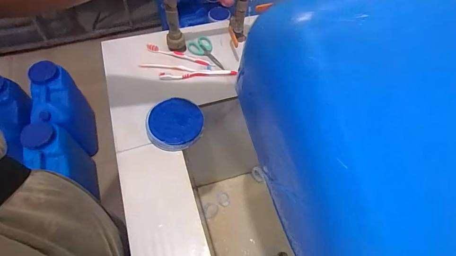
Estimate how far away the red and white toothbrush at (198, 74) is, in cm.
67.8
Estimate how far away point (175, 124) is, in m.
0.584
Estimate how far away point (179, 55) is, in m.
0.697
